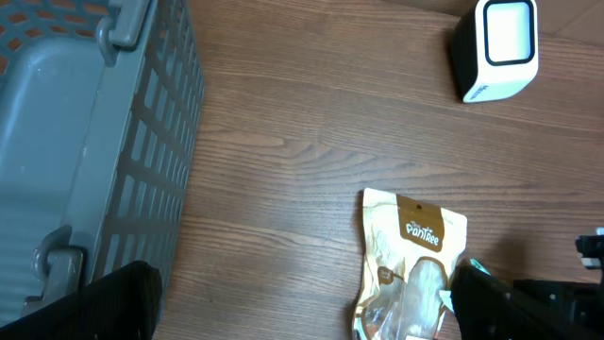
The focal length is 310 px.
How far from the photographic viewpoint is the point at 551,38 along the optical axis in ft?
1.613

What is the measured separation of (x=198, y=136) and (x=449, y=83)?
1.228ft

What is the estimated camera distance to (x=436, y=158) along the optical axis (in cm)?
43.5

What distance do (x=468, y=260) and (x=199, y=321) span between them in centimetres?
35.5

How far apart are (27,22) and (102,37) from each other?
0.304m

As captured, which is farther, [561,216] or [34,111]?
[561,216]

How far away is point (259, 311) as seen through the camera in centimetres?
37.4

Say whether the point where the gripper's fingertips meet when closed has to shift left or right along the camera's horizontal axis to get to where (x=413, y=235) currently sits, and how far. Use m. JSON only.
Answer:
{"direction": "right", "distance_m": 0.134}

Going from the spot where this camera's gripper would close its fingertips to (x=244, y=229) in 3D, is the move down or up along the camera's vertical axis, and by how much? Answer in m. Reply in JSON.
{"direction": "down", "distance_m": 0.042}

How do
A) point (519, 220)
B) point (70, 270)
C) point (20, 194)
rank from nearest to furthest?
point (70, 270), point (20, 194), point (519, 220)

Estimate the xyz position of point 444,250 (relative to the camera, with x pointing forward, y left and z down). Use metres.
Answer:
(0.389, -0.181, 0.102)

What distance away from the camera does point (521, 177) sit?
17.38 inches

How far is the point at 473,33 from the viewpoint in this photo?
402 millimetres

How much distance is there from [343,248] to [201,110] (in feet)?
0.851

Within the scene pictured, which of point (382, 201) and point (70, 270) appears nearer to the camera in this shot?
point (70, 270)

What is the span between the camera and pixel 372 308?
35.9cm

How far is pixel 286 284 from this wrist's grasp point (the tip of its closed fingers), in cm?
30.8

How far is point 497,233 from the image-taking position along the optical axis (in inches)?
16.60

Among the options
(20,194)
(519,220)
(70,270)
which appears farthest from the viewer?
(519,220)

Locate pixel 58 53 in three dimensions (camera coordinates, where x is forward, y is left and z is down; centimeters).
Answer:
(39.3, 31.8, -15.2)

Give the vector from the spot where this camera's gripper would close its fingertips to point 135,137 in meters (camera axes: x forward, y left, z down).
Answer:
(0.093, 0.103, -0.054)

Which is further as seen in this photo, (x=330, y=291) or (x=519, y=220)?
(x=519, y=220)

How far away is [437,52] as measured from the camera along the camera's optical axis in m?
0.468

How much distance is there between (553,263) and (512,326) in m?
0.470

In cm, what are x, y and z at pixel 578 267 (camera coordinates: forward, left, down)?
(42.2, -38.2, 13.5)

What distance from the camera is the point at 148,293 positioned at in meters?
0.093

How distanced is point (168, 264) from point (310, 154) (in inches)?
8.56
